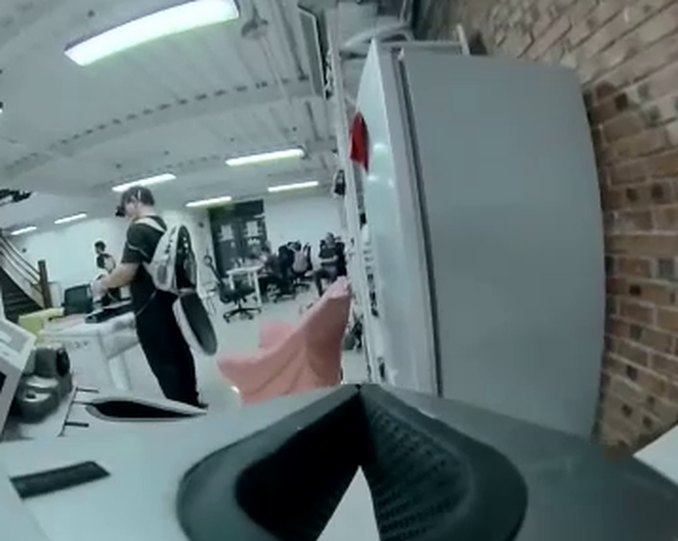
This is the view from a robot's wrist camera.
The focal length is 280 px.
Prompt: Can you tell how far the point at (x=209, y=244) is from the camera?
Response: 4.08 meters

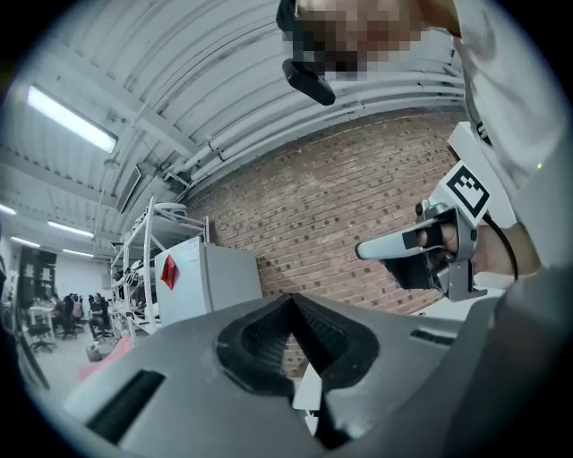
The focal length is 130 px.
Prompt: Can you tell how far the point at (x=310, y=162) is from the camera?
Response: 1.18 meters

